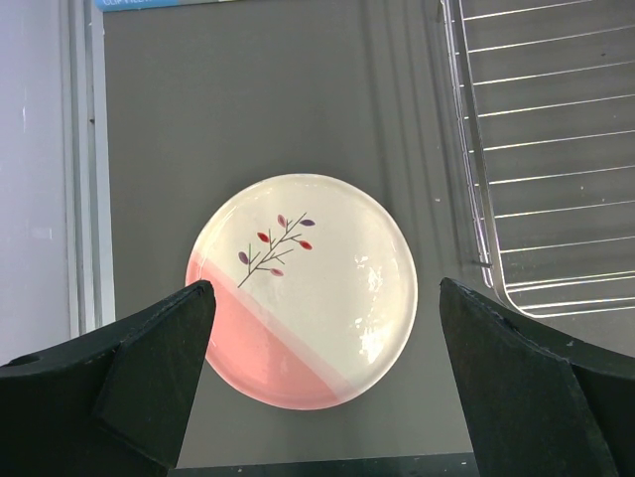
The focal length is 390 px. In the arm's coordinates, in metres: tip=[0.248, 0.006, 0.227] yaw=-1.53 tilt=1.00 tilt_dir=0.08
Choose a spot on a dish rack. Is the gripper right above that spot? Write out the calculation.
Dish rack: at (543, 69)
Where the gripper would land: (343, 289)
Error right in the picture ≈ 0.189 m
Error up in the picture ≈ 0.202 m
Picture right, in the arm's axes = (cos(yaw), sin(yaw)) = (cos(-1.53), sin(-1.53)) = (0.041, -0.999)
Picture up, in the arm's axes = (-sin(yaw), cos(yaw)) = (0.999, 0.041)
Move = error right × picture right + error up × picture up = 0.189 × (0.041, -0.999) + 0.202 × (0.999, 0.041) = (0.210, -0.181) m
New position = tip + move = (0.248, 0.006) + (0.210, -0.181) = (0.458, -0.175) m
Length of the move = √(0.210² + (-0.181)²) = 0.277 m
Lined up (within 0.02 m)? 0.277 ≥ 0.02, so no
